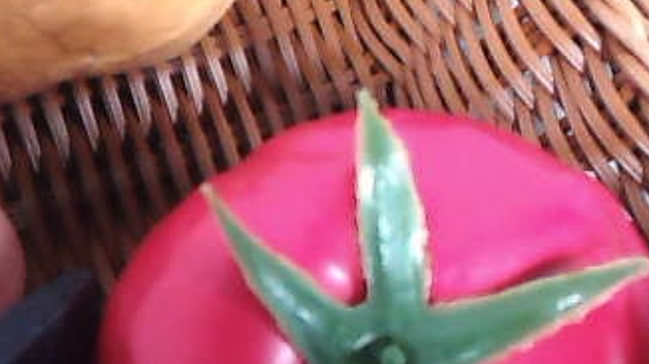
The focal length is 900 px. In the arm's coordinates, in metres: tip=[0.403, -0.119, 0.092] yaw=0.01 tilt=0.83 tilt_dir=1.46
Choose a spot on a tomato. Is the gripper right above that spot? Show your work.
Tomato: pixel (395, 351)
Spot straight below the gripper: (398, 289)
Offset right in the picture ≈ -0.003 m
Offset up in the picture ≈ -0.010 m
Picture right, in the arm's axes = (cos(yaw), sin(yaw)) = (cos(0.01), sin(0.01)) = (1.000, 0.010)
Picture up, in the arm's axes = (-sin(yaw), cos(yaw)) = (-0.010, 1.000)
Move = offset right × picture right + offset up × picture up = -0.003 × (1.000, 0.010) + (-0.010) × (-0.010, 1.000) = (-0.003, -0.010) m
Target = tip + move = (0.403, -0.119) + (-0.003, -0.010) = (0.400, -0.129) m
Length of the move = √((-0.003)² + (-0.010)²) = 0.010 m
Lined up (within 0.02 m)? 0.010 < 0.02, so yes
